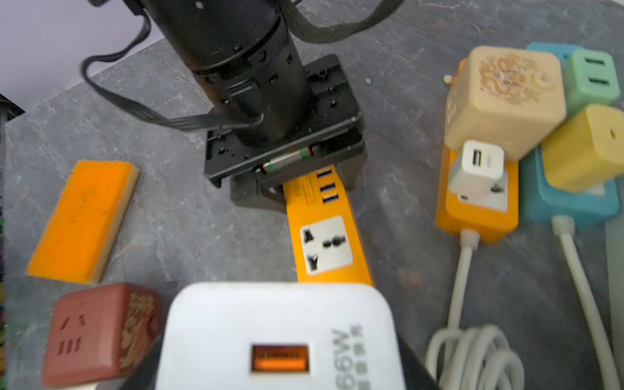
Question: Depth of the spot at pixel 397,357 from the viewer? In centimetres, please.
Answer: I'd say 7.5 centimetres.

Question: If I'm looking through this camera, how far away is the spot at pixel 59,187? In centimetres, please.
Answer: Roughly 31.9 centimetres from the viewpoint.

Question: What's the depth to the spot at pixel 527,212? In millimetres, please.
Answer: Close to 273 millimetres.

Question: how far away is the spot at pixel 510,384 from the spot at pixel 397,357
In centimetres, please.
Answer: Just about 19.1 centimetres.

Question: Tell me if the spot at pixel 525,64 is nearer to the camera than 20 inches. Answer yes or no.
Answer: yes

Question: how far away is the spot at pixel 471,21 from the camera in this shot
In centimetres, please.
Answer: Close to 35.8 centimetres.

